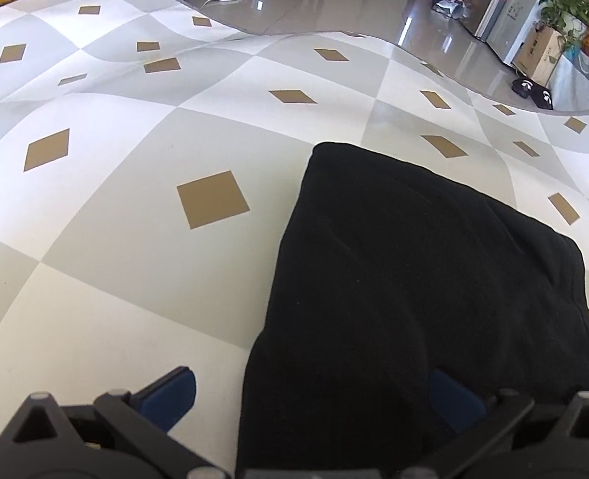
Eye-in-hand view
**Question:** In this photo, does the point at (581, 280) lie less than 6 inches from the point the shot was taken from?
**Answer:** nope

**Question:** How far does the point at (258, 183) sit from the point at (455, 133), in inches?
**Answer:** 12.0 inches

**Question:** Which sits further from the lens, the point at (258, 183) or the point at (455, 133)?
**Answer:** the point at (455, 133)

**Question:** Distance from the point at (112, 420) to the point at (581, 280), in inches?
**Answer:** 12.4 inches

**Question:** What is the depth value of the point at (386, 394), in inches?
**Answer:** 5.9 inches

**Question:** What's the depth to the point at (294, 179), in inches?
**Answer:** 10.8 inches

